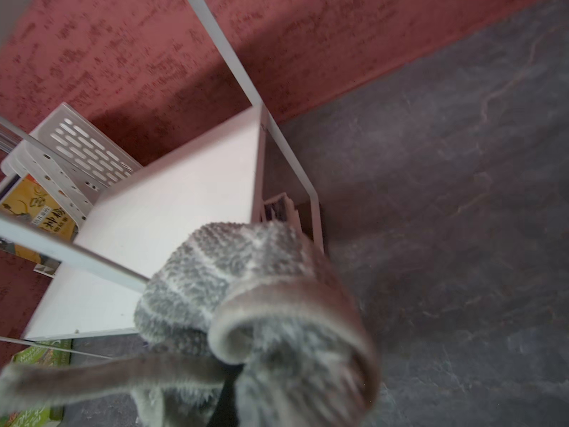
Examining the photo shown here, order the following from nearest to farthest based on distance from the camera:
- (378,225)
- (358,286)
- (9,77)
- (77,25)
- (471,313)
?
(471,313), (358,286), (378,225), (77,25), (9,77)

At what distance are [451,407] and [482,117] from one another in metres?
0.302

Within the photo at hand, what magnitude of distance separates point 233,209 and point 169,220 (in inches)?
2.99

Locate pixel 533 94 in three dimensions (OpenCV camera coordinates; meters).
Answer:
(0.286, -0.129, 0.310)

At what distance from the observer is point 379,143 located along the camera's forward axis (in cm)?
37.6

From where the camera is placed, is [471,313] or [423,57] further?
[423,57]

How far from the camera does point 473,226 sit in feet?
0.878

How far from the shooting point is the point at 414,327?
0.245 meters

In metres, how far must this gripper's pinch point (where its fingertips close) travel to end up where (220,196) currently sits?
0.122

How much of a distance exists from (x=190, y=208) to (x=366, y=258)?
0.209 m

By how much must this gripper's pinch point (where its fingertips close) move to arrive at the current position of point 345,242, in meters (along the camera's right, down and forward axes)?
(0.086, -0.015, 0.224)

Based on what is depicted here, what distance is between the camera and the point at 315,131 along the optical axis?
0.457 metres

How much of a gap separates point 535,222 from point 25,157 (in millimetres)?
806

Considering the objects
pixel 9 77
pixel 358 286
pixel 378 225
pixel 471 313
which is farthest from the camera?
pixel 9 77

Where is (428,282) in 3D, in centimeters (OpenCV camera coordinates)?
(14.2, 6.4, 25.9)

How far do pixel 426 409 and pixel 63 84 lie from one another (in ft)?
2.594

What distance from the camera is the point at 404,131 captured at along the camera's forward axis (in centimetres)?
36.7

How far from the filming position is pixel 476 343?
222 millimetres

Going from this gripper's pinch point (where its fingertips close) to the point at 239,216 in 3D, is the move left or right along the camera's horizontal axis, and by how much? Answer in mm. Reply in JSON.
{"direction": "left", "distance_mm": 23}

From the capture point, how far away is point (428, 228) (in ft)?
0.932

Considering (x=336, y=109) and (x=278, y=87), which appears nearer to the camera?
(x=336, y=109)

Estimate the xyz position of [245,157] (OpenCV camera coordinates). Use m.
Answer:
(-0.034, -0.045, 0.203)

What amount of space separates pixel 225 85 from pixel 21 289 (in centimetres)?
73.8

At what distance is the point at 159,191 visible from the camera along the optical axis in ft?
0.809

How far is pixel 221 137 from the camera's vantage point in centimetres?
24.3

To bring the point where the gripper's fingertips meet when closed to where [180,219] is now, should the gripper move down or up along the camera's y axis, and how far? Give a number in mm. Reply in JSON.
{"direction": "up", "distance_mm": 44}

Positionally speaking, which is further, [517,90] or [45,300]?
[517,90]
